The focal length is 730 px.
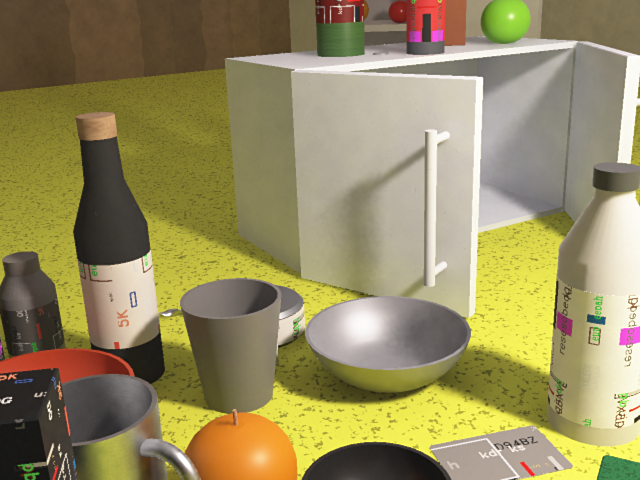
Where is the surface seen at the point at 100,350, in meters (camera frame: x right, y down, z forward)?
(-0.185, 0.093, 0.620)

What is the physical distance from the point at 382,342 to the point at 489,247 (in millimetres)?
308

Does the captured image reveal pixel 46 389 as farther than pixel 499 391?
No

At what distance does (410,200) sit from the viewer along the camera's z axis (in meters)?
0.731

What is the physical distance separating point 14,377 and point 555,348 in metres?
0.380

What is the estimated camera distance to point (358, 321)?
683 millimetres

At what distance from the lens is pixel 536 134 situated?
1068 millimetres

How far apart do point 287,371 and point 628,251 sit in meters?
0.305

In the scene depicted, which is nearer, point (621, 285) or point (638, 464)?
point (638, 464)

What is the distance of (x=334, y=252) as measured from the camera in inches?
31.81

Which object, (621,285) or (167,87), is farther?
(167,87)

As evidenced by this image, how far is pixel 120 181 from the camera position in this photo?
0.592 meters

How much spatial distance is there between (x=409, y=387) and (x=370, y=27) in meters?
1.626

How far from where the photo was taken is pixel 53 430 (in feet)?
0.954

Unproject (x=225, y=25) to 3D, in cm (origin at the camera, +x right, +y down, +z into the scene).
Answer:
(-40.0, -90.7, 310.1)

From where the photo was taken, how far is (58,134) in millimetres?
1804

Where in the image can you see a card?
(501,456)

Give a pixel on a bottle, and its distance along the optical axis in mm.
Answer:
[29,306], 647 mm

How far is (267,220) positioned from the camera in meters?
0.920
